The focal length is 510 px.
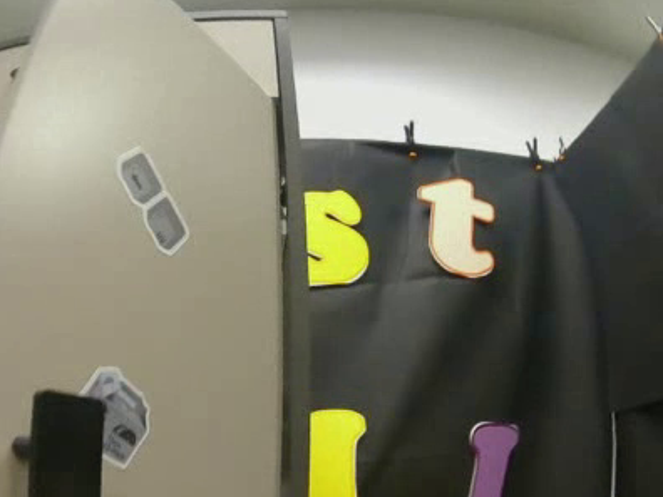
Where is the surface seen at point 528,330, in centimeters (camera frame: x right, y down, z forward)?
(42.7, 16.7, 100.5)

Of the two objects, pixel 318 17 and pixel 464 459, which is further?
pixel 318 17

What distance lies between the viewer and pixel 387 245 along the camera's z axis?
1027 millimetres

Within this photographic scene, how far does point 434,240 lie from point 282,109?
0.62m

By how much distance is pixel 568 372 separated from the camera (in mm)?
979

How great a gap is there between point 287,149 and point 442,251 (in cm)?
63.5

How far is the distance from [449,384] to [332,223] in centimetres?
41.7

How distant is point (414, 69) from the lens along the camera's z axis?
133.1 cm

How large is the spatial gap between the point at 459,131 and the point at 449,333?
60.1cm

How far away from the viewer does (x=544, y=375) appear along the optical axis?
3.175ft

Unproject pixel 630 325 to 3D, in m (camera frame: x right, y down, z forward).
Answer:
(0.682, 0.130, 0.951)

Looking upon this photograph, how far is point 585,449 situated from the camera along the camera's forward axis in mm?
908

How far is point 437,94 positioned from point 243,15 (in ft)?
2.73

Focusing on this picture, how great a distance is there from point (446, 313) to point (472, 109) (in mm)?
676

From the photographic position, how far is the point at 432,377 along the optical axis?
916 millimetres

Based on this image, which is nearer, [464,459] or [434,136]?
[464,459]

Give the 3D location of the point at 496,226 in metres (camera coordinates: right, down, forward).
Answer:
(0.377, -0.074, 1.100)

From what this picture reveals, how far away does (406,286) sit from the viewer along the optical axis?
98.9 cm

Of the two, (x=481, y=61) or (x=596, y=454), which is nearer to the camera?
(x=596, y=454)

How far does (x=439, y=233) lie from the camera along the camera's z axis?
1.06 m

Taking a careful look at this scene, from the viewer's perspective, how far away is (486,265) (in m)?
1.05
